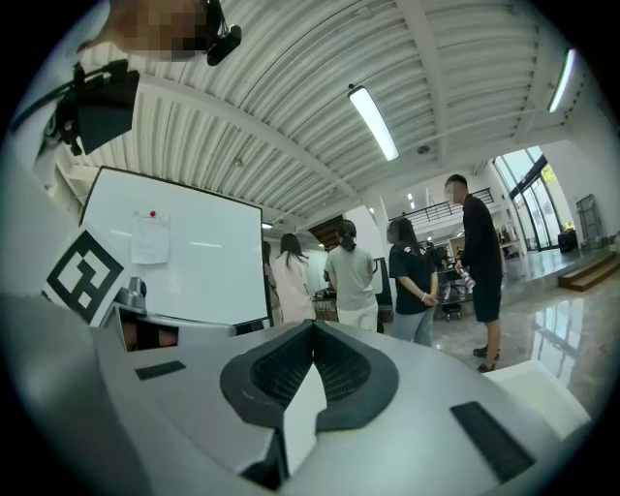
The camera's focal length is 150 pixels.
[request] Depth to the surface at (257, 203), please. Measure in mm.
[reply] 3095 millimeters
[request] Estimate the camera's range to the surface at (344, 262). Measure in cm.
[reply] 115.6 centimeters
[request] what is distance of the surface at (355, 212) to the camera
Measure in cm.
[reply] 355.5 centimeters
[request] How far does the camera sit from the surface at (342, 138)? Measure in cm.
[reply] 172.8 centimeters
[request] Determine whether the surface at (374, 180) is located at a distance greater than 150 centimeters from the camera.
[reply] Yep
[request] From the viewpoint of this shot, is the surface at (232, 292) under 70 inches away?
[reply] Yep
